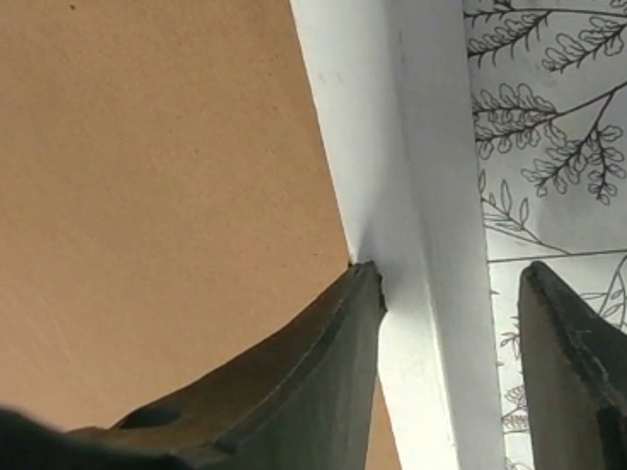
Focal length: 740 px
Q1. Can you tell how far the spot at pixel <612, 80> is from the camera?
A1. roughly 11.9 cm

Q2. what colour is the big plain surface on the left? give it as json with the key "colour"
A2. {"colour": "brown"}

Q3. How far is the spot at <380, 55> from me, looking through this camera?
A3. roughly 12.2 cm

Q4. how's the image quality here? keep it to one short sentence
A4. it's a bit soft and grainy, but the main shapes are still easy to make out.

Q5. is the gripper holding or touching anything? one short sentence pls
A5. the jaws are open on either side of a pale strip, but it's hard to tell if they're actually touching it.

